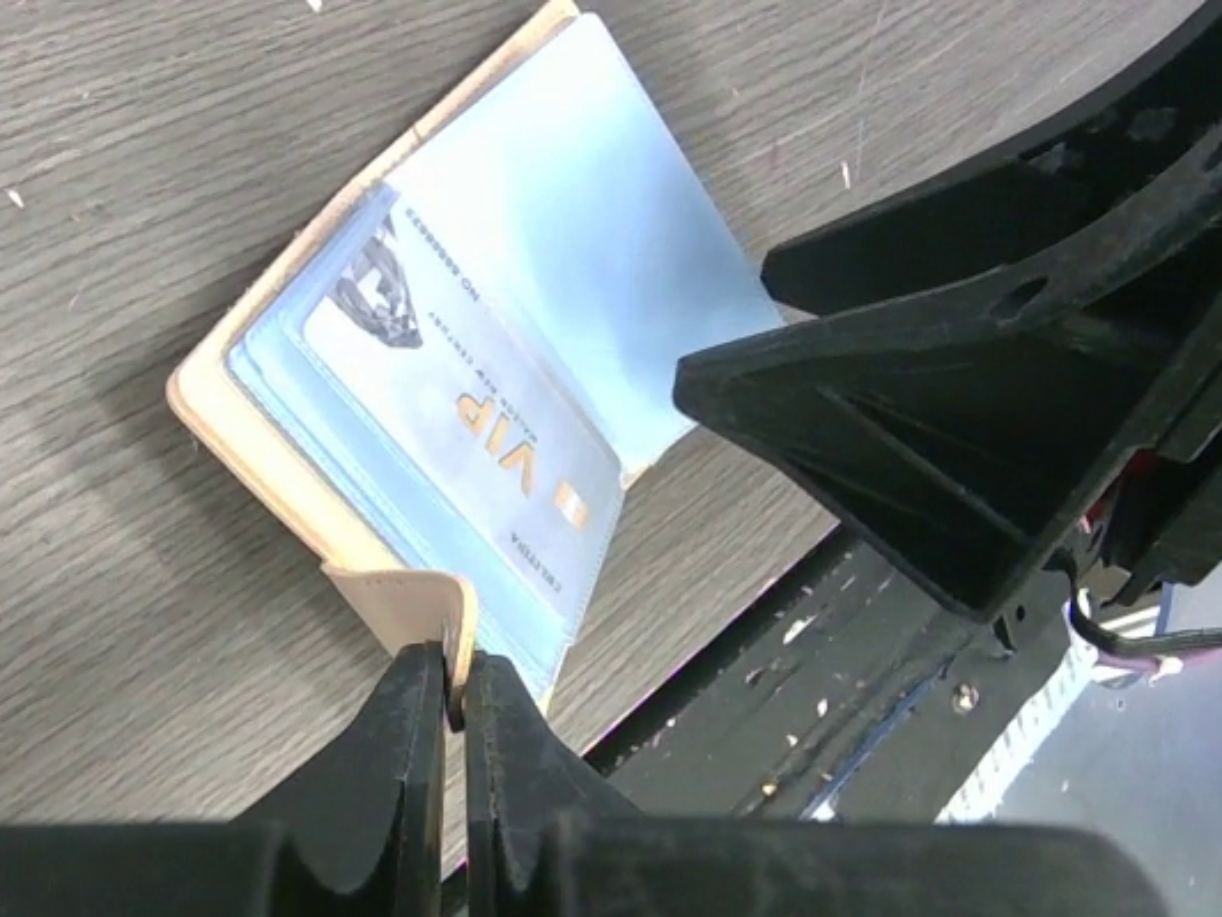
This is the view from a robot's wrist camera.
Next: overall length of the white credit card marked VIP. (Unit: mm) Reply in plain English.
The physical length of the white credit card marked VIP comes to roughly 85 millimetres.
